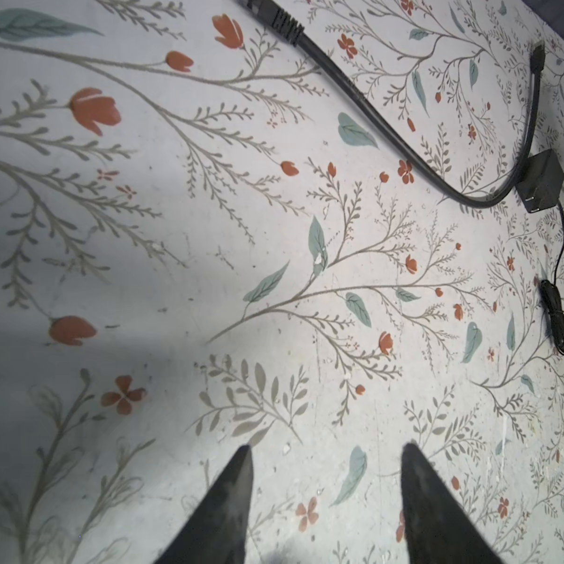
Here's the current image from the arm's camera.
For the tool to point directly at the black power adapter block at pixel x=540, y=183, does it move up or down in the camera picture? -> up
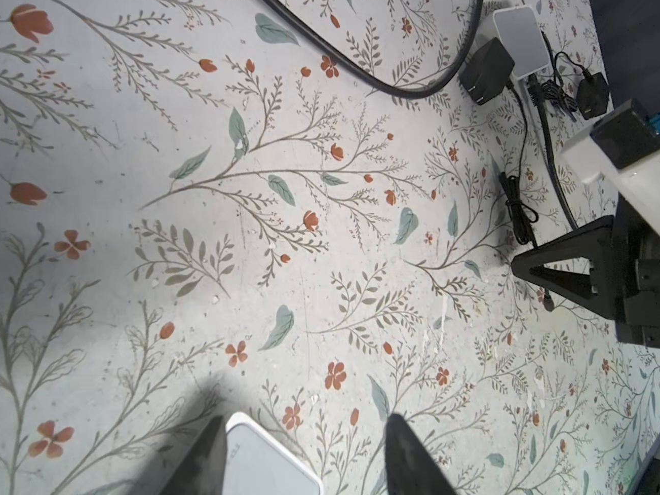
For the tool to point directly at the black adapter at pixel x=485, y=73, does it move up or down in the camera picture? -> up
